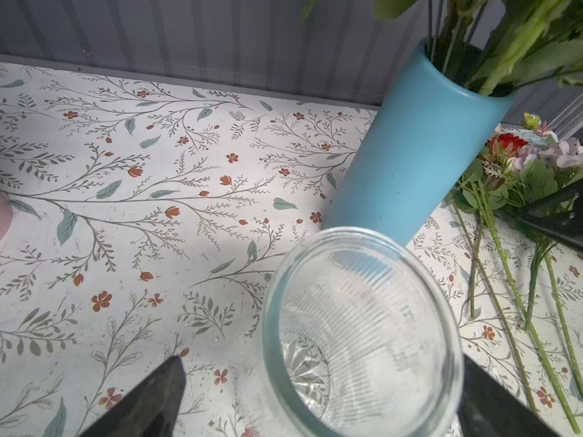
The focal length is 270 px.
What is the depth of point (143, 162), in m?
0.34
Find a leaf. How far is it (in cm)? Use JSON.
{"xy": [110, 189], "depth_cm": 30.7}
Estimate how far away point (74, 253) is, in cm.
26.4
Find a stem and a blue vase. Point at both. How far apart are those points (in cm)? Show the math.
Stem: at (565, 328), depth ≈ 32.9 cm
Blue vase: at (435, 121), depth ≈ 17.0 cm
Offset in the image plane ≈ 29.6 cm
Depth offset = 32.9 − 17.0 = 15.9 cm
Distance = √(offset in the image plane² + depth offset²) = √(29.6² + 15.9²) = 33.6 cm
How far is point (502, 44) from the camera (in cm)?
14.3
